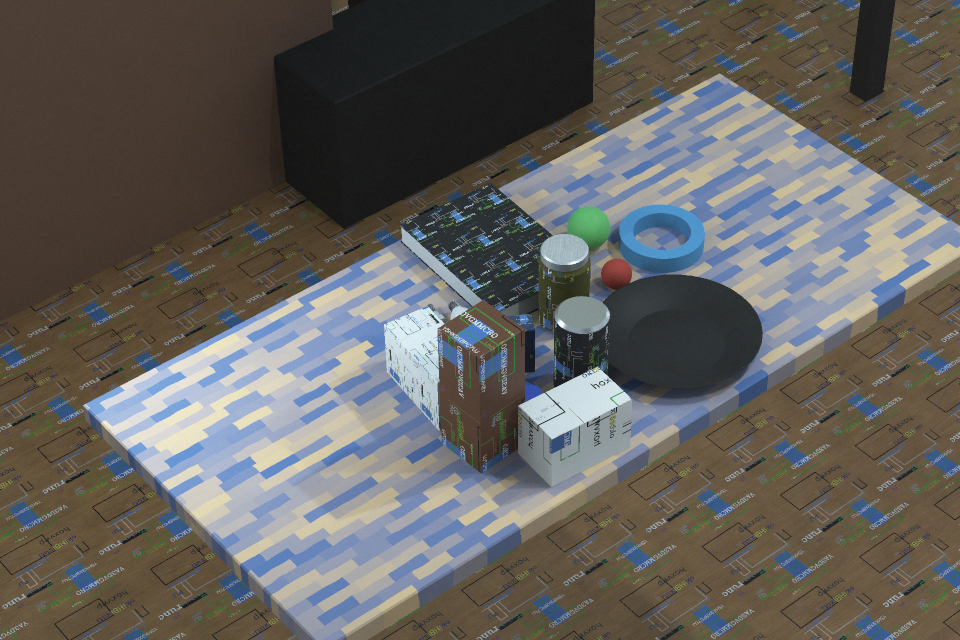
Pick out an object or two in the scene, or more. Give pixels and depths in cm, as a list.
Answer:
- ball [616, 273]: 273.3 cm

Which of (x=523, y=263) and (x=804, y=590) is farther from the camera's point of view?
(x=804, y=590)

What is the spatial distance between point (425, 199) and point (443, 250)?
1633 millimetres

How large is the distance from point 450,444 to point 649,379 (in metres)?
0.26

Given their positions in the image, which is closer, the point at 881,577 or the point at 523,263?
the point at 523,263

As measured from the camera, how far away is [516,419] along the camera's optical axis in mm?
2513

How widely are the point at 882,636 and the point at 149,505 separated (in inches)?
50.54

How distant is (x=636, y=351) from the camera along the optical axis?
2667 millimetres

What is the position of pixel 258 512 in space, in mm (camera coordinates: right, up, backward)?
(-256, -223, -2479)

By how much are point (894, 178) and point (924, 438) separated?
760mm

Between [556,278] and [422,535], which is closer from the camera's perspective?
[422,535]

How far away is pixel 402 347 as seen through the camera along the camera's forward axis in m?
2.57

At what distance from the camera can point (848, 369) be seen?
400.3 cm

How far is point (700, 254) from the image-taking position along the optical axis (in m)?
2.80

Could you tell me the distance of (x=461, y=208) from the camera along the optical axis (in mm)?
2843

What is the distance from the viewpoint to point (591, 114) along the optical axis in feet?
15.13

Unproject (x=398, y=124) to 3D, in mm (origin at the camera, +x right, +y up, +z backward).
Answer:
(-162, 390, -4270)

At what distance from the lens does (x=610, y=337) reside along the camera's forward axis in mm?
2672
